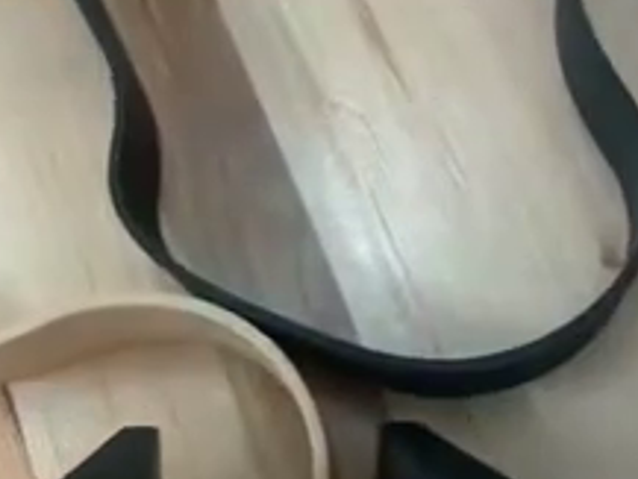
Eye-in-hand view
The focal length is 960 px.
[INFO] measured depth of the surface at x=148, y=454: 94 millimeters
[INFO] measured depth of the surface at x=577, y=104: 114 millimeters
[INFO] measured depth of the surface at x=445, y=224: 110 millimeters
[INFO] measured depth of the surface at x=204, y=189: 114 millimeters
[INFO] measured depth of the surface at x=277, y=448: 104 millimeters
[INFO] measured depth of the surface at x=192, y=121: 117 millimeters
